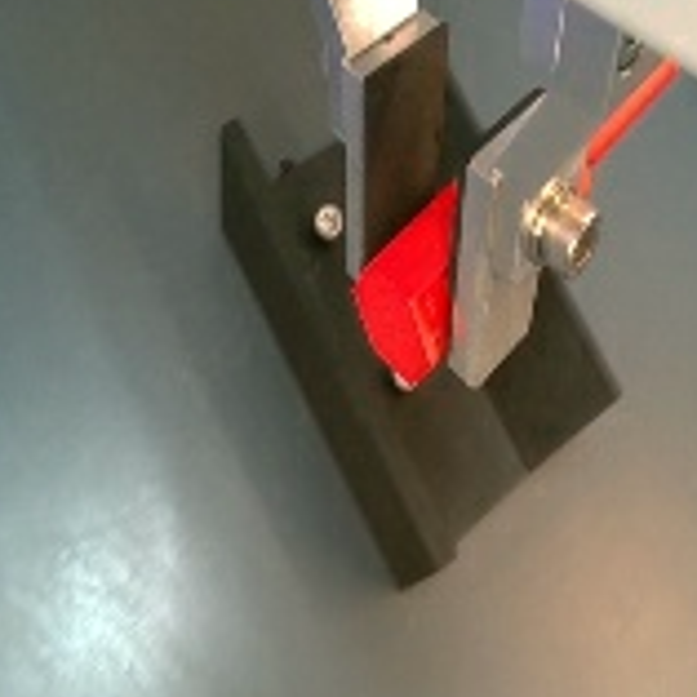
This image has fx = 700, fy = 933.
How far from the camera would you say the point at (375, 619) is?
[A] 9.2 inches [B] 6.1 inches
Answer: [A]
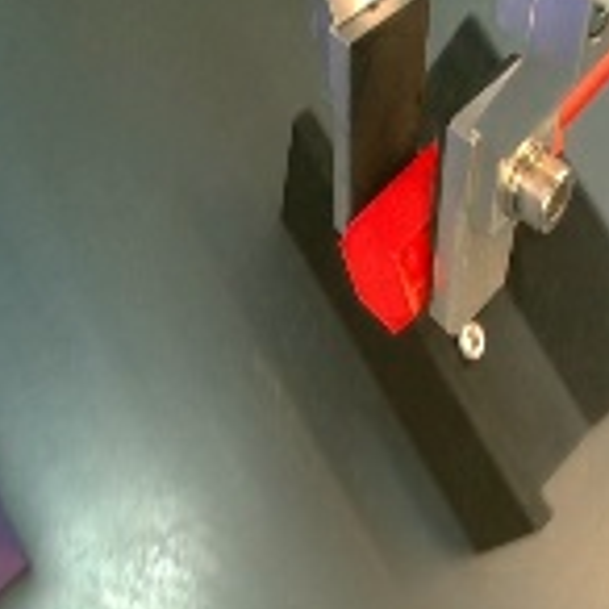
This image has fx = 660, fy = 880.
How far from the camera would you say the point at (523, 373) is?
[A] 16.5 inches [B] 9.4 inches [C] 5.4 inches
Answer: [B]
